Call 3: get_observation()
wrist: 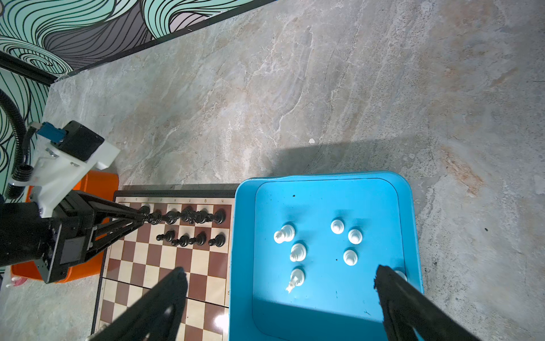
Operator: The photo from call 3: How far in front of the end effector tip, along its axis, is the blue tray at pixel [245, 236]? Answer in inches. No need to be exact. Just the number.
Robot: 5
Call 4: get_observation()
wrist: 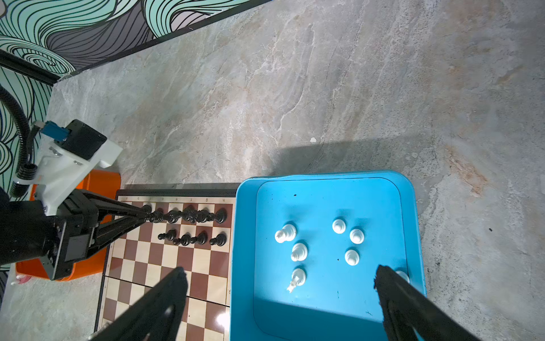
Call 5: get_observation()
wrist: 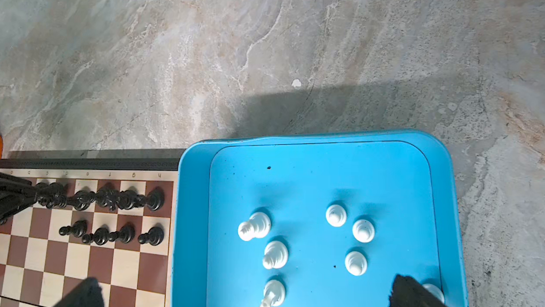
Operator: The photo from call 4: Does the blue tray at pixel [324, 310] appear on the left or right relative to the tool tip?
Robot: right
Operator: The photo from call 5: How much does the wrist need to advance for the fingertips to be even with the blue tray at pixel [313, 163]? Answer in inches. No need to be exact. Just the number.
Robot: 6
